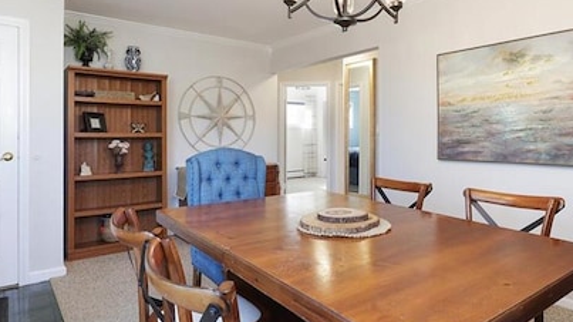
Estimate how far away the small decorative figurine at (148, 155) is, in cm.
446.1
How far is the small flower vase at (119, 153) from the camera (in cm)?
422.3
